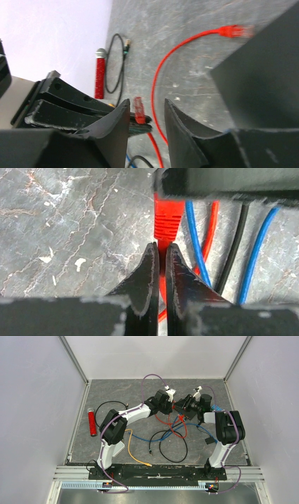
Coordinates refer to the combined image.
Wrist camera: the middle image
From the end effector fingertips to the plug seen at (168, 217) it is 32 mm.
